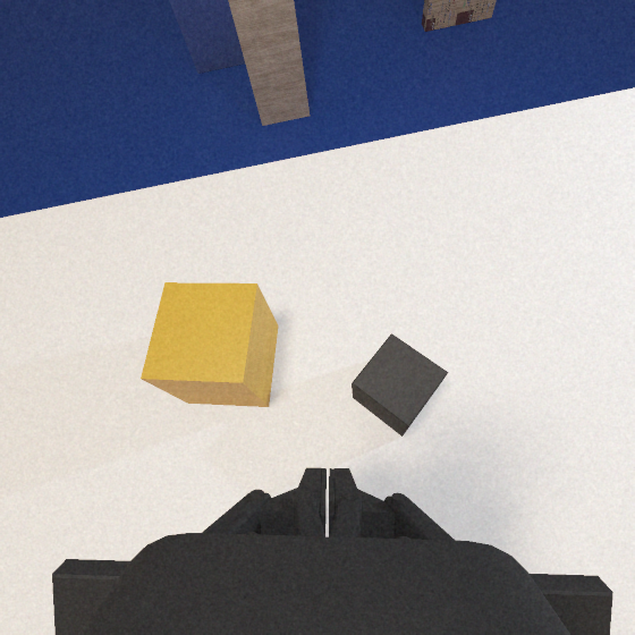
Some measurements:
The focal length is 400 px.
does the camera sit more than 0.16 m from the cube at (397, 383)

yes

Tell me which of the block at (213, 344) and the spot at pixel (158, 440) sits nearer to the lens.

From the camera's viewpoint, the closer of the block at (213, 344) and the spot at pixel (158, 440) is the block at (213, 344).

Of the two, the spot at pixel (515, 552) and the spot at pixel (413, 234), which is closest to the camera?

For the spot at pixel (515, 552) versus the spot at pixel (413, 234), closer to the camera is the spot at pixel (515, 552).

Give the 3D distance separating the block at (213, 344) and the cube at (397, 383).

The block at (213, 344) and the cube at (397, 383) sit about 0.103 m from each other.

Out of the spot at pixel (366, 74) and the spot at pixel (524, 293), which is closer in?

Of the spot at pixel (366, 74) and the spot at pixel (524, 293), the shallower in depth is the spot at pixel (524, 293).

